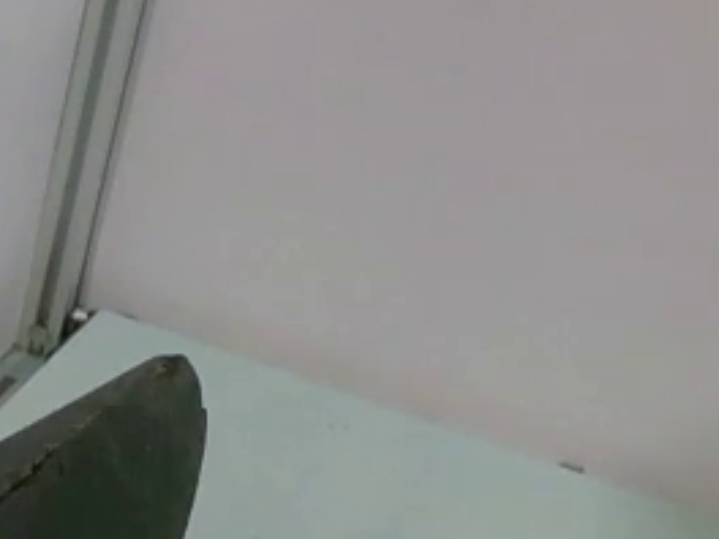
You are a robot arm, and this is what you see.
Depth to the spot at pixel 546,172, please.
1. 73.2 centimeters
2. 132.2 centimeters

1

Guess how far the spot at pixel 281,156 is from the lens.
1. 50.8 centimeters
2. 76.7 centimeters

2

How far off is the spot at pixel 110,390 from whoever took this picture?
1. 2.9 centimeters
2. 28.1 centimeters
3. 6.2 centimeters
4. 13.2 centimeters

4

